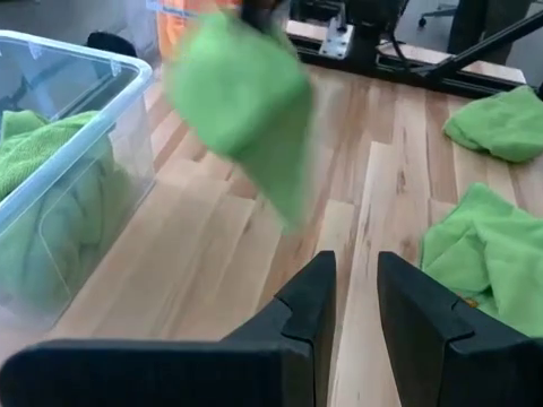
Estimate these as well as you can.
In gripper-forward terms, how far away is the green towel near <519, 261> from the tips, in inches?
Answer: 9 in
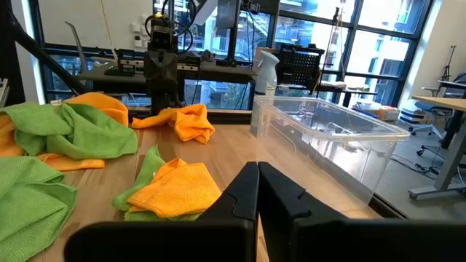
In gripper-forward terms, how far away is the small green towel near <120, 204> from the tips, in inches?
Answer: 7 in
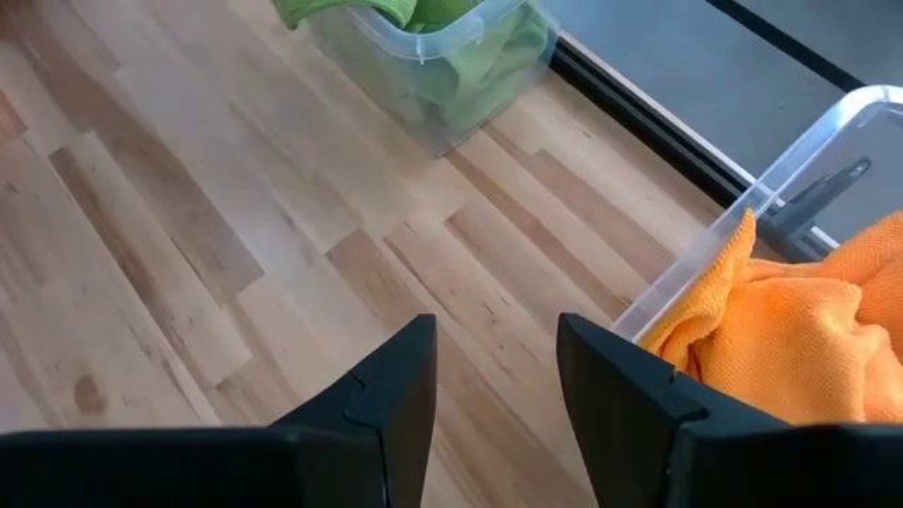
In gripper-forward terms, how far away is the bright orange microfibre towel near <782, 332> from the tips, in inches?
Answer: 3 in
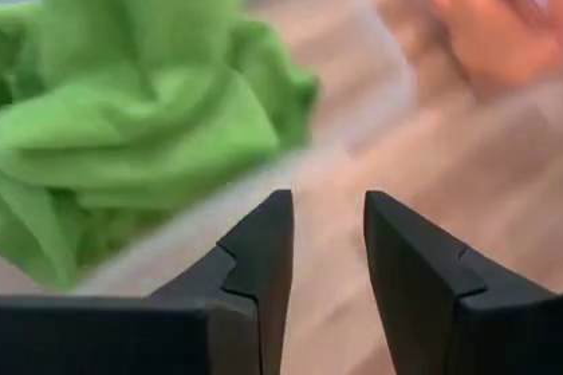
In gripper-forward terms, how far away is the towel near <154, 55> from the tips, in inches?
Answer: 4 in
